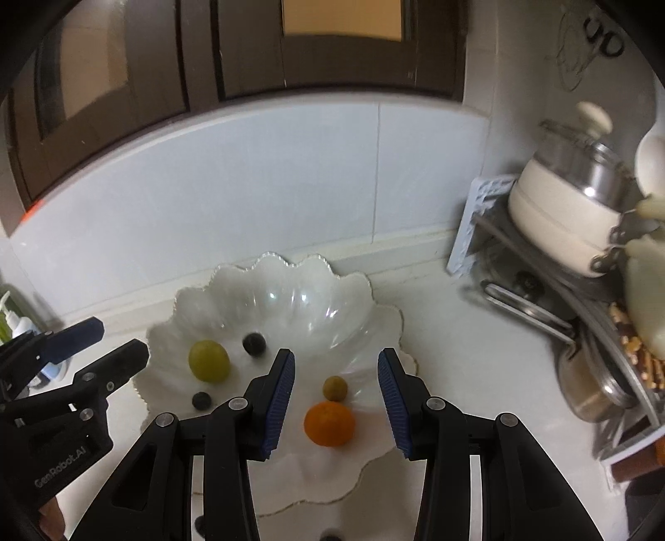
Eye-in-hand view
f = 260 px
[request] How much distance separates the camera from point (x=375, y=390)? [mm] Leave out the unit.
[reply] 231
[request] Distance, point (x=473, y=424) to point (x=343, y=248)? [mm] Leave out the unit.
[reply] 310
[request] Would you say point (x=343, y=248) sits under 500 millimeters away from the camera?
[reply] Yes
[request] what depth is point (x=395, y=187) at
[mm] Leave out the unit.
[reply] 317
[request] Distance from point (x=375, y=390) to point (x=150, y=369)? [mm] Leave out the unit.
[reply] 240
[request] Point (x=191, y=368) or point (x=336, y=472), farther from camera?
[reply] point (x=191, y=368)
